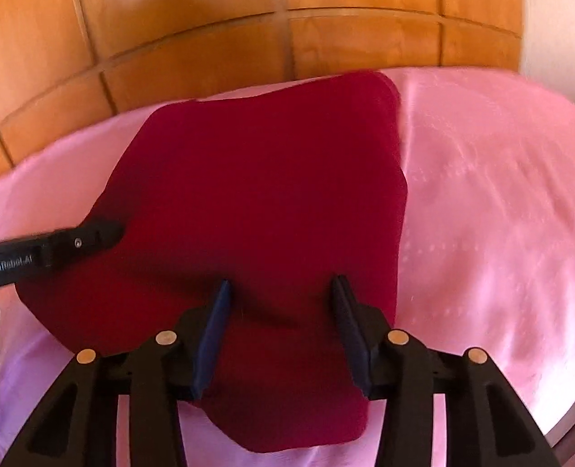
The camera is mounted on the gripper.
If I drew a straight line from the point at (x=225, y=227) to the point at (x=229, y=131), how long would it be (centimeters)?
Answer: 8.2 centimeters
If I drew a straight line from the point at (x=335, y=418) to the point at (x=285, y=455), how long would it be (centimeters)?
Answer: 4.1 centimeters
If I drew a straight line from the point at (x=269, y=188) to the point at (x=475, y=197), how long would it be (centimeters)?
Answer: 17.4 centimeters
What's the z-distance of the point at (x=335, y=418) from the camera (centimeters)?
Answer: 8.7 centimeters
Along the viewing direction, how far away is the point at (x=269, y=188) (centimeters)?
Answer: 15.2 centimeters
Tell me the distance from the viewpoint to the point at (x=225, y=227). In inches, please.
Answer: 5.4 inches
